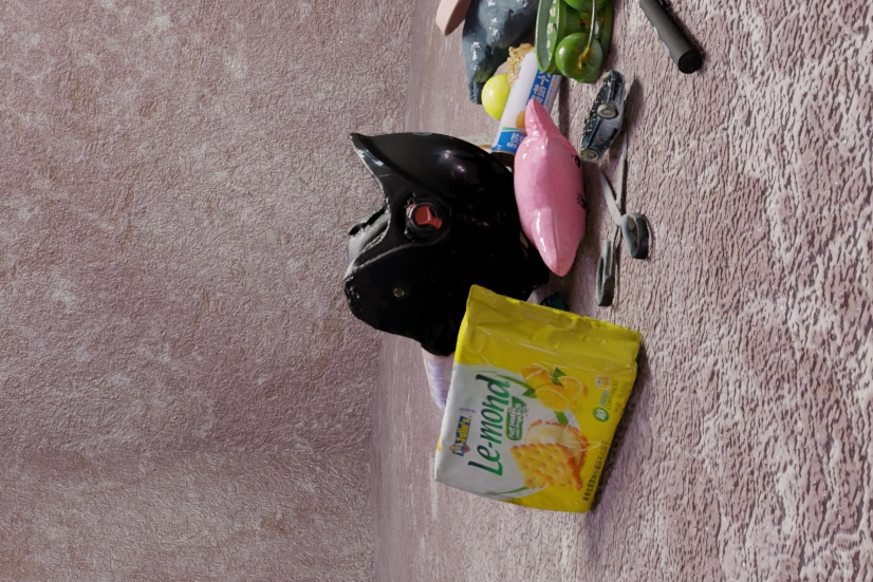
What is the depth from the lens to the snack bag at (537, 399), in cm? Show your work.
Edges: (554, 308), (500, 501)
Real size parallel to the image plane ≈ 18.6 cm
Apparent size = √((554 − 500)² + (501 − 308)²) = 200 px
Focal length ≈ 970 px
Distance from the camera = focal length × real size ÷ apparent size = 970 × 18.6 ÷ 200 = 90.2 cm
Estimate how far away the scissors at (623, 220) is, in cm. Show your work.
Edges: (625, 136), (601, 306)
Real size parallel to the image plane ≈ 16.1 cm
Apparent size = √((625 − 601)² + (306 − 136)²) = 172 px
Distance from the camera = focal length × real size ÷ apparent size = 970 × 16.1 ÷ 172 = 90.8 cm
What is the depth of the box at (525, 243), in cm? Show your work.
Edges: (472, 135), (539, 299)
Real size parallel to the image plane ≈ 23.6 cm
Apparent size = √((539 − 472)² + (299 − 135)²) = 177 px
Distance from the camera = focal length × real size ÷ apparent size = 970 × 23.6 ÷ 177 = 129.3 cm
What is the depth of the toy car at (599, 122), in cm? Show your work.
Edges: (622, 75), (586, 162)
Real size parallel to the image plane ≈ 8.9 cm
Apparent size = √((622 − 586)² + (162 − 75)²) = 94 px
Distance from the camera = focal length × real size ÷ apparent size = 970 × 8.9 ÷ 94 = 91.8 cm
